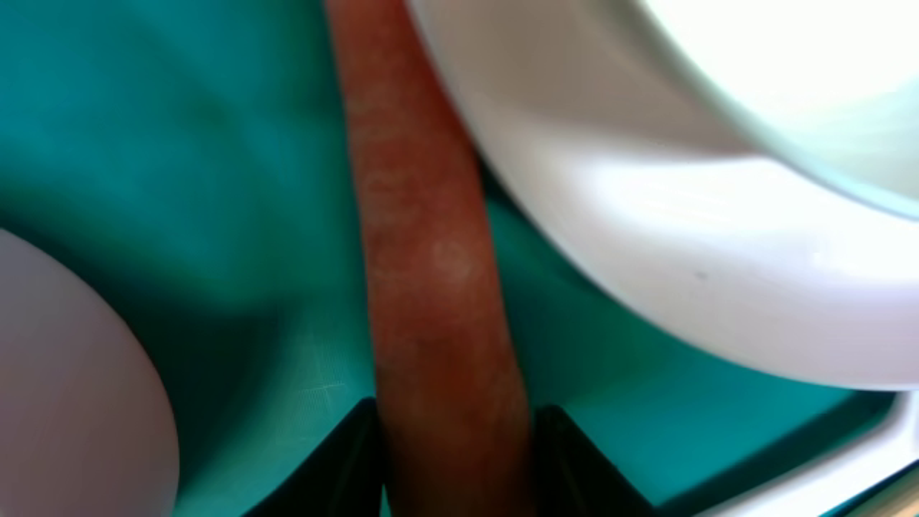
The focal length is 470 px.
- In the image from the wrist camera, what shift lines the gripper up on the carrot @ (451, 395)?
- Left: 0.0 inches; up: 0.6 inches
